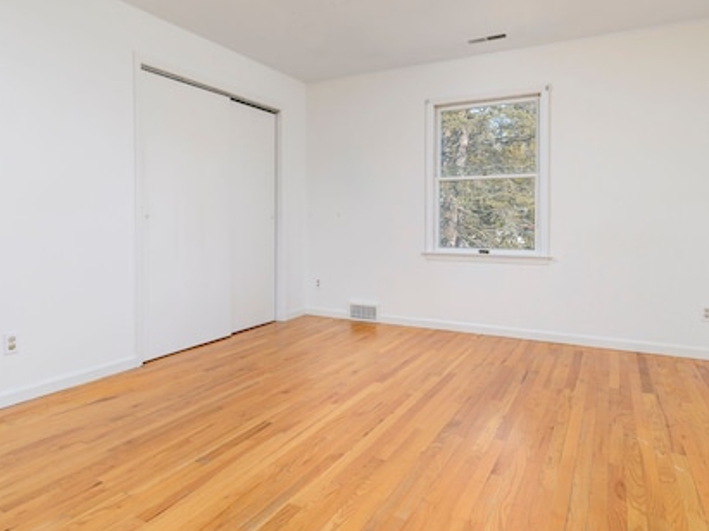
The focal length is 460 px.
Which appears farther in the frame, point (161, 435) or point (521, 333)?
point (521, 333)

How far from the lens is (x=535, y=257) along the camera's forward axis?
14.1ft

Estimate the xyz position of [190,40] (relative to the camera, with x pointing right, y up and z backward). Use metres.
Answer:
(-1.41, 1.95, -3.77)

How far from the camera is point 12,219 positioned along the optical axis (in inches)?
107

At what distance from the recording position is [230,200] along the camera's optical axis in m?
4.40

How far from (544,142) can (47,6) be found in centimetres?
401

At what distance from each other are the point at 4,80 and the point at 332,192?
10.5 feet

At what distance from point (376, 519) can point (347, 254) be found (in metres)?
3.62

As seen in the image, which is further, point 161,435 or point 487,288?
point 487,288

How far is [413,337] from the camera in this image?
447cm

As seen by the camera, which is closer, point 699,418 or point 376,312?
point 699,418

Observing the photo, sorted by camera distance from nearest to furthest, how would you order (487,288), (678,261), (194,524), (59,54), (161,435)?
(194,524) → (161,435) → (59,54) → (678,261) → (487,288)

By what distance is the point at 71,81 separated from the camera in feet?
9.68

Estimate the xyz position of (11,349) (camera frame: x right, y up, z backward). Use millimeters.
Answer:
(-2057, -490, -2760)

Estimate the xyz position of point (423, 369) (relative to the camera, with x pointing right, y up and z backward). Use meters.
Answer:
(0.51, -0.76, -3.51)

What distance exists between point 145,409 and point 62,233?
1281mm

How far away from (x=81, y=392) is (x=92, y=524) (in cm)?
154

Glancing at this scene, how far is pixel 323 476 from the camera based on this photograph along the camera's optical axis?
205 centimetres

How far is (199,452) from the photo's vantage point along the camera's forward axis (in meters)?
2.25

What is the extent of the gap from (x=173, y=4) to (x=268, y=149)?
1.85m

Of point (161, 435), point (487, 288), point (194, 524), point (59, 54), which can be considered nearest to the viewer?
point (194, 524)

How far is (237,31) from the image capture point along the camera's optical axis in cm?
377

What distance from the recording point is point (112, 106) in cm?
322
